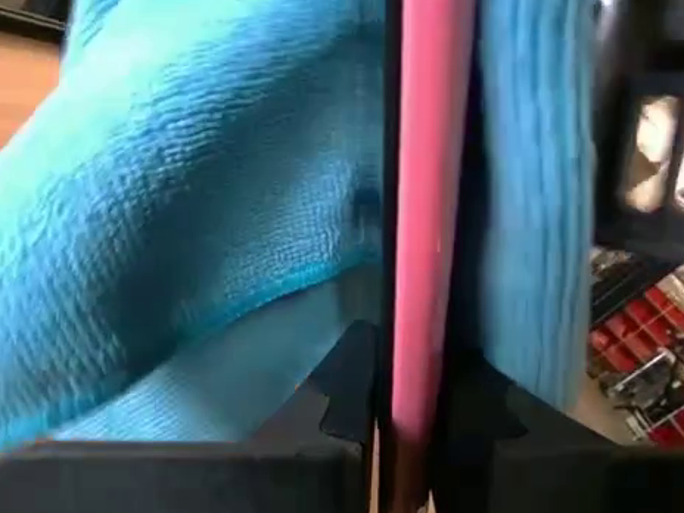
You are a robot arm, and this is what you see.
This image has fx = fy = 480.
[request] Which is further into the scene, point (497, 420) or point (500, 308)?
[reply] point (500, 308)
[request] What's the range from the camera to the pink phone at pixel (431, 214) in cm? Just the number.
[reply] 6.7
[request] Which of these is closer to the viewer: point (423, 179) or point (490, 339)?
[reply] point (423, 179)
